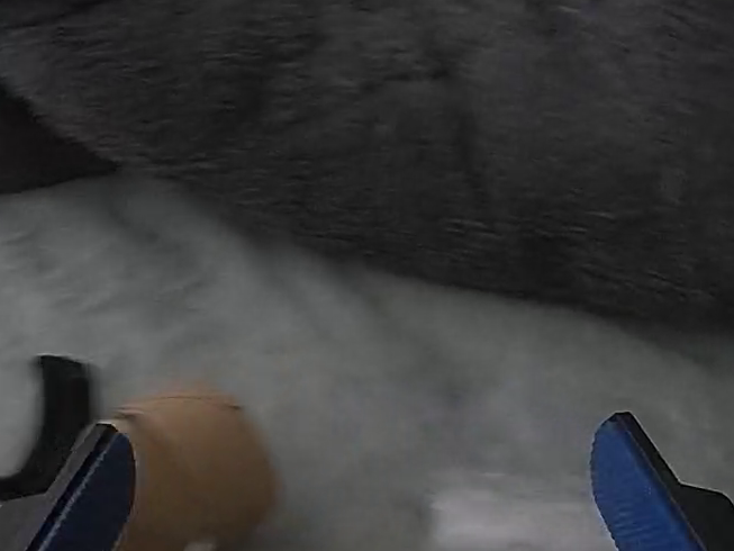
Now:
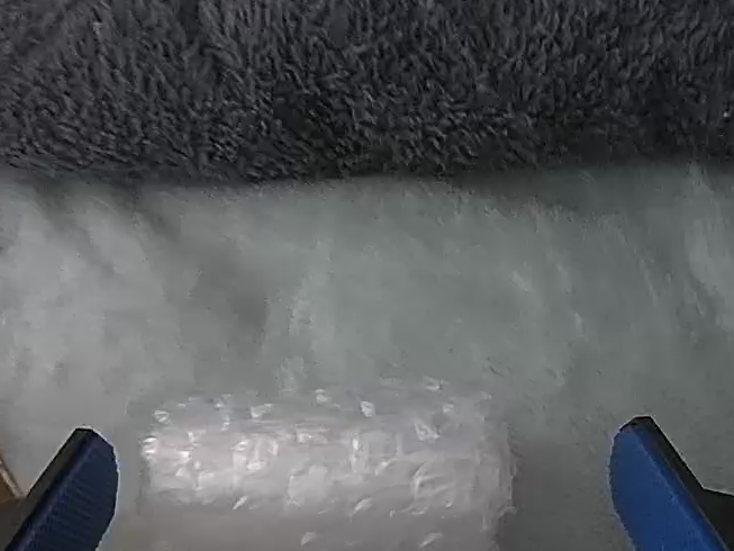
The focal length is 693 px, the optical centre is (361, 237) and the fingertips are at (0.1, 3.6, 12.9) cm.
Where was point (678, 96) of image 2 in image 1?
out of view
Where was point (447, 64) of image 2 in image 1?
[666, 243]
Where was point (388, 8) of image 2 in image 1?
[636, 189]
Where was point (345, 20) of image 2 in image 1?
[601, 190]
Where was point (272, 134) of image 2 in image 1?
[506, 258]
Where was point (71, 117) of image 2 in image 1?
[327, 194]
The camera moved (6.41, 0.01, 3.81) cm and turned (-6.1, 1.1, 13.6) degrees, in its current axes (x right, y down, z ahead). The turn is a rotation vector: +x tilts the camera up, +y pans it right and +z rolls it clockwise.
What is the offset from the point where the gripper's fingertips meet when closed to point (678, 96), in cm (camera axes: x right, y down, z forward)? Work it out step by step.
In image 1: out of view, so can't triangulate
Depth by eye ≈ 15.2 cm
Right of the camera ≈ 7.6 cm
Down from the camera ≈ -3.4 cm
Offset = (right, down, depth) - fingertips = (7.6, -3.4, 15.2) - (0.1, 3.6, 12.9) = (7.5, -7.0, 2.3) cm
Between the fingers? no
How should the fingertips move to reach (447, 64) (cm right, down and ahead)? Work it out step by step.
In image 1: (666, 243)
Lens distortion: too large to triangulate
Depth by eye ≈ 16.1 cm
Right of the camera = (x - centre x) * depth / focal length = (447 - 361) * 16.1 / 693 = 2.0 cm
Down from the camera = (y - centre y) * depth / focal length = (64 - 237) * 16.1 / 693 = -4.0 cm
Offset = (right, down, depth) - fingertips = (2.0, -4.0, 16.1) - (0.1, 3.6, 12.9) = (1.9, -7.6, 3.2) cm
Between the fingers? no
